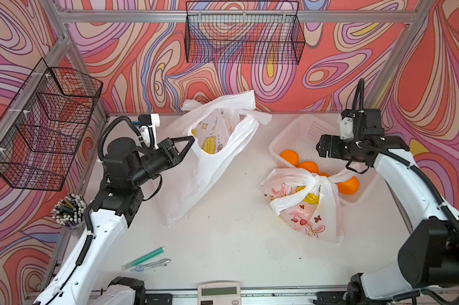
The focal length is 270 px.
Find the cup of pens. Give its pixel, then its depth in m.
(66, 208), 0.771 m
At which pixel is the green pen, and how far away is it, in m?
(126, 265), 0.812 m
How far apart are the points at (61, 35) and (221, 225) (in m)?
0.849
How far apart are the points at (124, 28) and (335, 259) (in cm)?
103.4
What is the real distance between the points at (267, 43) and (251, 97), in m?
0.373
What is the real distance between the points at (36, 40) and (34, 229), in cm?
56.6
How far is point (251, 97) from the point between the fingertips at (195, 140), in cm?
20.1
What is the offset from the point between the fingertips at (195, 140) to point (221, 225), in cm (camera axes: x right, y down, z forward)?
6.6, 28.2, 20.1
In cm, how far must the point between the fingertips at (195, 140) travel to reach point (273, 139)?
39.1
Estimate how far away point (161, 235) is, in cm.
81.6
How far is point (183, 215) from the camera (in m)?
0.823
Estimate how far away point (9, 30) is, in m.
0.721
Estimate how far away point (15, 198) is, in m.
0.742
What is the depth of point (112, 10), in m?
0.909
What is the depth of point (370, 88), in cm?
116.8
